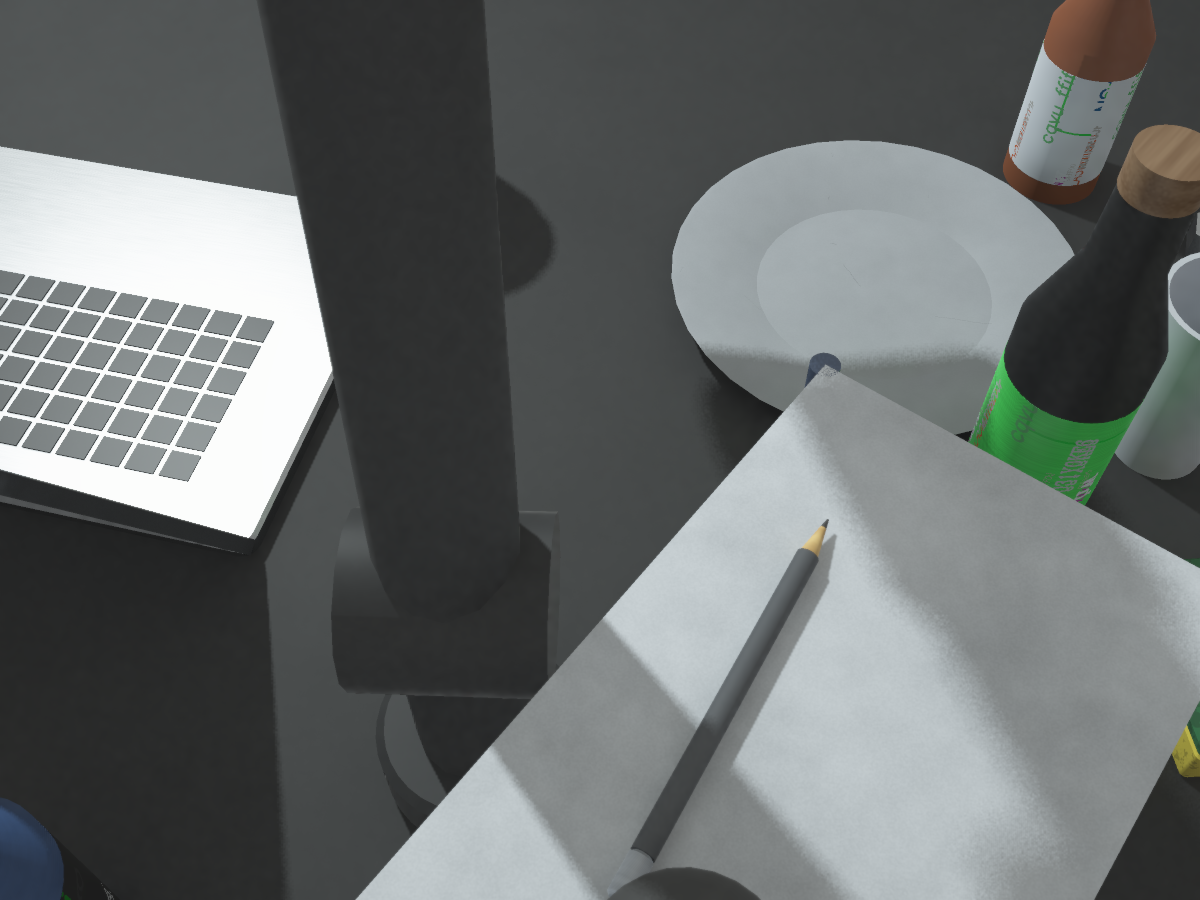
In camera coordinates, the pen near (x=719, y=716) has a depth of 14.6 inches.
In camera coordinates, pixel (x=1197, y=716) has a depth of 20.6 inches.
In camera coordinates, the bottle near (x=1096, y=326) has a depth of 18.7 inches.
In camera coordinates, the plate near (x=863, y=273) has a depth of 28.1 inches.
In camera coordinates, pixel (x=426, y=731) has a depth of 18.9 inches.
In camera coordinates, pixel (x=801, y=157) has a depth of 29.8 inches.
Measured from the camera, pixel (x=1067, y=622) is 15.6 inches away.
